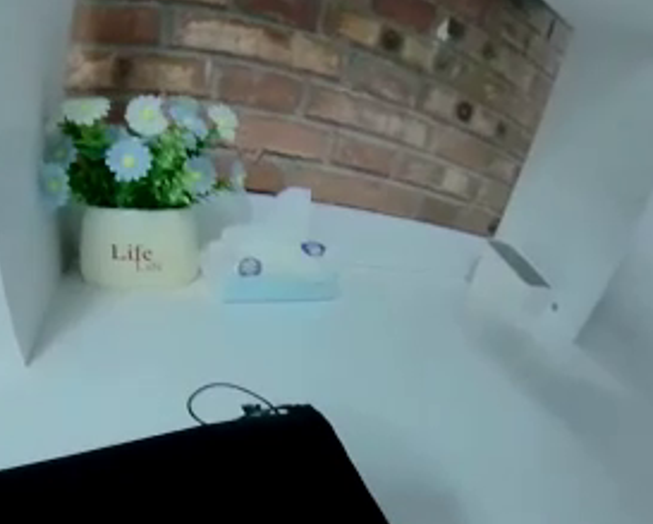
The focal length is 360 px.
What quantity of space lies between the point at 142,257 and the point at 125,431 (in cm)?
19.4

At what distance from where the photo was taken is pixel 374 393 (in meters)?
0.271

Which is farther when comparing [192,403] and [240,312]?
[240,312]

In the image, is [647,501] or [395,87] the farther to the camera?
[395,87]

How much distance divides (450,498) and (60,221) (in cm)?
43.9

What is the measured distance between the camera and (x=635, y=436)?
29.8cm

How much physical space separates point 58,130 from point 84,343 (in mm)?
188

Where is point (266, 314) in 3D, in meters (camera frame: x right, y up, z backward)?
(-0.058, -0.049, -0.351)

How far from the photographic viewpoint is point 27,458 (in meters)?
0.152

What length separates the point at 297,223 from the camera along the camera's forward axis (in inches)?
16.73

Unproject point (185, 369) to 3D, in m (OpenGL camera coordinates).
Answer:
(-0.105, -0.074, -0.251)

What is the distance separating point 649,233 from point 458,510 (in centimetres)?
51.6

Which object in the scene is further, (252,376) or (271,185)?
(271,185)

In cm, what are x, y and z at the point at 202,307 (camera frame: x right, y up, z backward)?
(-11.8, -3.9, -33.8)

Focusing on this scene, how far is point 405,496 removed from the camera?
180mm

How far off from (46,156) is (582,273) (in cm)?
70.1

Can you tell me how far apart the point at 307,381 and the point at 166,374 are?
0.347 feet

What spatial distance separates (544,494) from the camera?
0.197 m

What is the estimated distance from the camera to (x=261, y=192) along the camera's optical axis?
56.3 cm

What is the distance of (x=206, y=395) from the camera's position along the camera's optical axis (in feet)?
0.755

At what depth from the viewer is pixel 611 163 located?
504 mm

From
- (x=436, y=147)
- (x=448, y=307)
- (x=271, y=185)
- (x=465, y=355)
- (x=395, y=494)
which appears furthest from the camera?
(x=436, y=147)

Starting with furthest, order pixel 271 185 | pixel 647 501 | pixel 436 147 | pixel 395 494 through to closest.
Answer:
1. pixel 436 147
2. pixel 271 185
3. pixel 647 501
4. pixel 395 494
